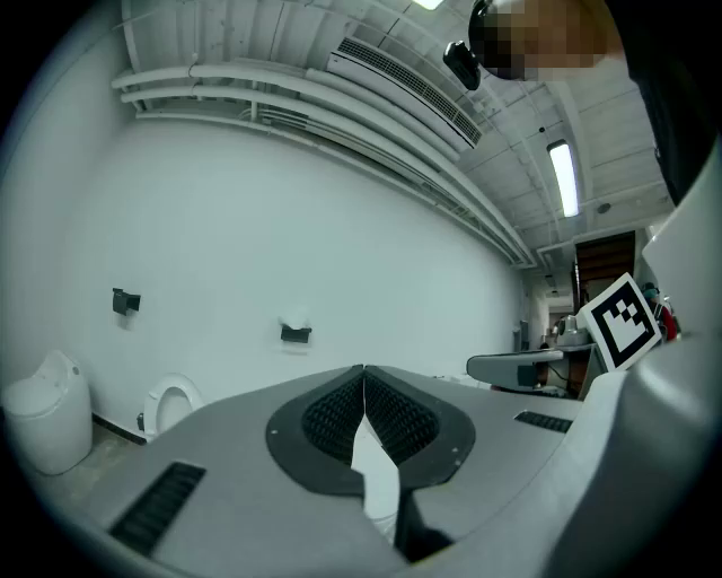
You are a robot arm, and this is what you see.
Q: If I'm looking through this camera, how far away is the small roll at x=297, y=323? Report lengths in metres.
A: 1.019 metres
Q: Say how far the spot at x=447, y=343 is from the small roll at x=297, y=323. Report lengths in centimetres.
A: 147.5 centimetres
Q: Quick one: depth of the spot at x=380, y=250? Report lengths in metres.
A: 1.376 metres
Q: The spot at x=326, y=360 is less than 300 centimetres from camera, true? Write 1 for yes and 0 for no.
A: 1
